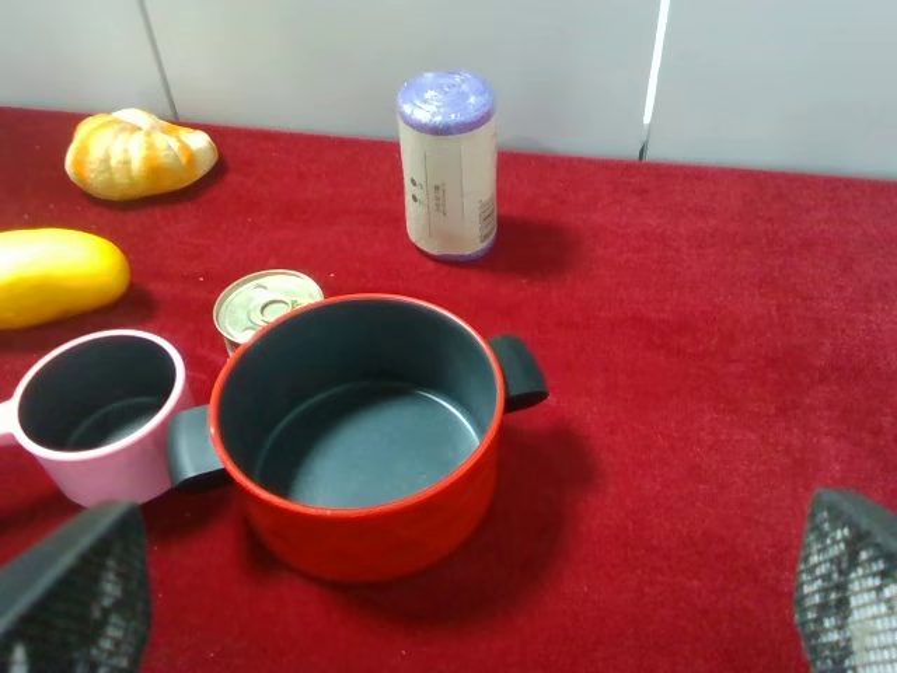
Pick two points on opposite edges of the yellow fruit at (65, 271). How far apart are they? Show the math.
Physical size ≈ 5.5 cm
Opposite edges: (65, 229), (65, 316)
Size in pixels = 316 − 229 = 87 px
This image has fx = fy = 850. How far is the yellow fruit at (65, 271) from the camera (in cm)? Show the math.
Depth = focal length × physical size ÷ size in pixels = 850 × 5.5 ÷ 87 = 53.7 cm
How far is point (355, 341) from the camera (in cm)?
48.5
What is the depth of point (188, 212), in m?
0.639
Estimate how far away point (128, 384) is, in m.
0.494
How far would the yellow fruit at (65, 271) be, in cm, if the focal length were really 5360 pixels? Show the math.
Depth = focal length × physical size ÷ size in pixels = 5360 × 5.5 ÷ 87 = 338.9 cm
